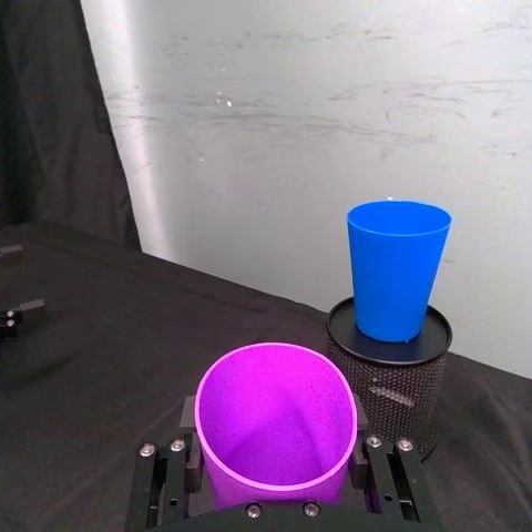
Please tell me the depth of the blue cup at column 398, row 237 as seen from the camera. 9.8 inches from the camera.
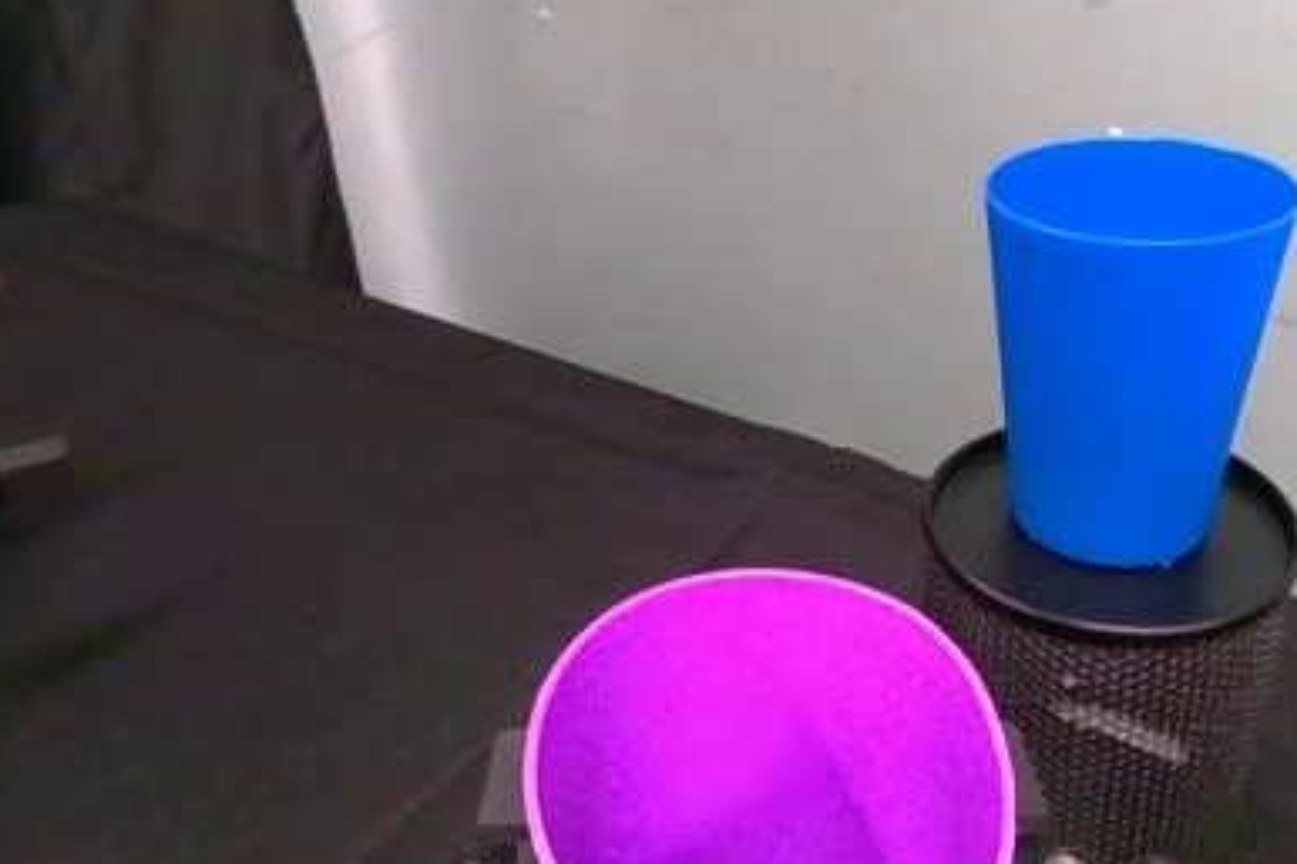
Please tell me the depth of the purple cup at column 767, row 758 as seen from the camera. 6.6 inches from the camera.
